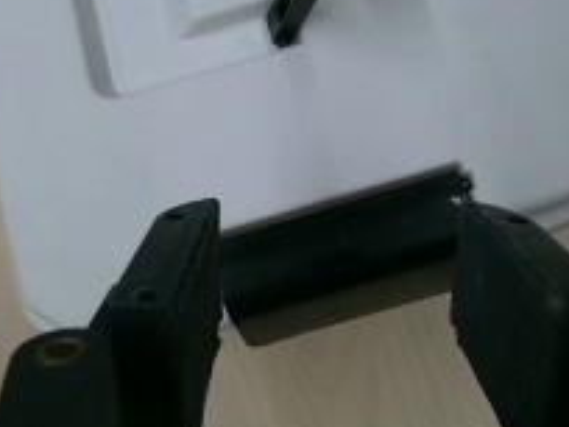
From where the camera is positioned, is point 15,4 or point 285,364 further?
point 285,364

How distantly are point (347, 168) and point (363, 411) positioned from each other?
16.8 centimetres

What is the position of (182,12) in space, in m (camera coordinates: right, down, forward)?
(-0.029, -0.057, 0.169)

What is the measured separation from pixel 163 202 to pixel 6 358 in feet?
0.633

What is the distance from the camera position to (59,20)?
0.555ft

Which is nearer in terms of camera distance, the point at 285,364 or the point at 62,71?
the point at 62,71

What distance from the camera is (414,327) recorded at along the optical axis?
0.956 ft

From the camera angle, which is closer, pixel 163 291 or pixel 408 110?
pixel 163 291

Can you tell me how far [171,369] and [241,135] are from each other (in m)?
0.095

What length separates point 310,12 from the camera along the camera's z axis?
164mm

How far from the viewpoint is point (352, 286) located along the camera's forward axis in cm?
15.6

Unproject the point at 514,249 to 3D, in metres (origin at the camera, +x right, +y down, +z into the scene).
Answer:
(0.032, 0.005, 0.084)

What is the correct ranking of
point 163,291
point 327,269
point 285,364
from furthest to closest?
point 285,364 → point 327,269 → point 163,291

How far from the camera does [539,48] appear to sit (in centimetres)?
15.9

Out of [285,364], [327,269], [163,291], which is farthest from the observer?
[285,364]

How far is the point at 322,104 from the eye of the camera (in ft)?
0.523

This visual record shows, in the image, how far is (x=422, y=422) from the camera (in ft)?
0.931

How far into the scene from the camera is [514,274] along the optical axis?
0.082m

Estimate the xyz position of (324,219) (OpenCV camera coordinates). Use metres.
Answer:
(0.010, 0.001, 0.154)

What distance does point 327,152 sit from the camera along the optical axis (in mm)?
157

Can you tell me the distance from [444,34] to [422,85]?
1.6 centimetres

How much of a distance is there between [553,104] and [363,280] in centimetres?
6.7

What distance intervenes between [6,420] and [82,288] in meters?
0.100
